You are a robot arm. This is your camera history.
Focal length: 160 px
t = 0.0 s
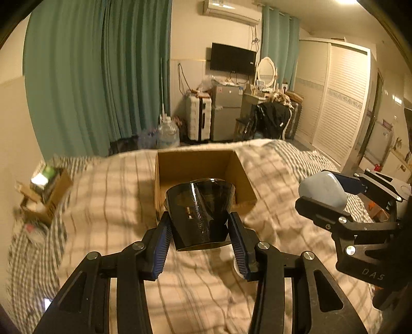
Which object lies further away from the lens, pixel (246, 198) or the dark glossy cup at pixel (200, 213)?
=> Pixel (246, 198)
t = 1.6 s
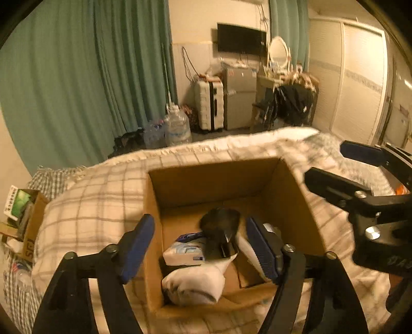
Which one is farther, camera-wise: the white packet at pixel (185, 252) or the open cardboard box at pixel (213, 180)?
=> The open cardboard box
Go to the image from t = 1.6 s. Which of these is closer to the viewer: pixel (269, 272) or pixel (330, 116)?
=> Pixel (269, 272)
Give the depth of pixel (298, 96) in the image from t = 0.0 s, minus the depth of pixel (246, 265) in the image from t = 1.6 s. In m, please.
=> 1.786 meters
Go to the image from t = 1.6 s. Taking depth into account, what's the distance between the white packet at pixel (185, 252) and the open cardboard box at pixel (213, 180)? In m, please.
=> Around 0.117 meters
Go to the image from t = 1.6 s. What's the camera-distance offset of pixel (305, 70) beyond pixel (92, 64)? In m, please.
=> Around 0.657 meters
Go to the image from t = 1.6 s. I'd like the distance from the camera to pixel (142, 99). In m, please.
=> Around 1.774 meters
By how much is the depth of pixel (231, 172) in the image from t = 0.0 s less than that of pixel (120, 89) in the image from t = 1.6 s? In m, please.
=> 1.132 meters
